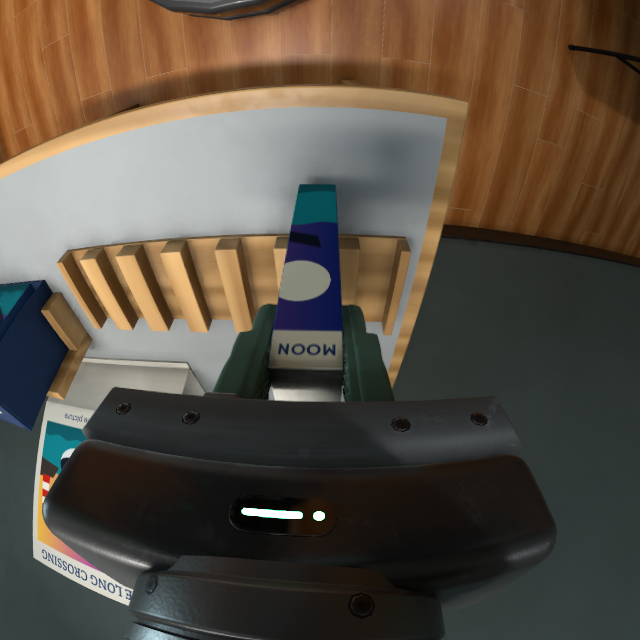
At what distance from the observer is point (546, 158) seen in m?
0.857

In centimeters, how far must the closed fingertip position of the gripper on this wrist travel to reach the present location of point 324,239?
5.2

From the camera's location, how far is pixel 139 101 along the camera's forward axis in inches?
29.78

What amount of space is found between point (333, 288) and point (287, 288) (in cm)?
2.2

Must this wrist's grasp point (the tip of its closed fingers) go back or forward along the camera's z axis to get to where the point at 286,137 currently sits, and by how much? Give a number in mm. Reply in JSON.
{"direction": "forward", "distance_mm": 64}

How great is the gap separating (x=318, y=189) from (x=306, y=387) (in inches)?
6.54

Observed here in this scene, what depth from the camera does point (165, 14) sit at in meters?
0.545

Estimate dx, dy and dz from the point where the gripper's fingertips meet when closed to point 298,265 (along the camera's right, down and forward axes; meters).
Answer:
(-0.007, -0.029, 0.000)

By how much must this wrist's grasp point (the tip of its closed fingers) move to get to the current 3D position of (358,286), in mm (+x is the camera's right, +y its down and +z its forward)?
(47, -37, 175)

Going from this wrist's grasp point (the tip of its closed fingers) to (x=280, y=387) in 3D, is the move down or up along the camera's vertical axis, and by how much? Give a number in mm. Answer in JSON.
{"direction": "down", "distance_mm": 28}

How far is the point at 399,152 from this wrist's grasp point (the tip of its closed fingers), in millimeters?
174

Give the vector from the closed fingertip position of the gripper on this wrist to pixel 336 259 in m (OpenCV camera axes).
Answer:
(0.014, -0.033, 0.003)

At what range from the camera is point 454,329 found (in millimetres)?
764

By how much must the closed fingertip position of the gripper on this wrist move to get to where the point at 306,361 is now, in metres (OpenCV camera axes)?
(0.000, 0.016, -0.042)

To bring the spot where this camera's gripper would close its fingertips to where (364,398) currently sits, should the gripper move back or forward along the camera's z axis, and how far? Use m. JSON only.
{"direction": "back", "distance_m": 0.069}

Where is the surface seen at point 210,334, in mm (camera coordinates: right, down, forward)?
(-150, 20, 414)

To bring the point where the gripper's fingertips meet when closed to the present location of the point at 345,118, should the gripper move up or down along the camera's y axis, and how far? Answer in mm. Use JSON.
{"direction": "up", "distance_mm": 161}

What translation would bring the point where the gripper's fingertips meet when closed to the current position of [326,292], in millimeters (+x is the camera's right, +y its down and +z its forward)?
(8, -14, -15)

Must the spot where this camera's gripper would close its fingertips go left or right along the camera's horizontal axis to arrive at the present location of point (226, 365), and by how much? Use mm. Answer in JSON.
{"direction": "left", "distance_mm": 29}

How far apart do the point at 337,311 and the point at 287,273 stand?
1.44 inches
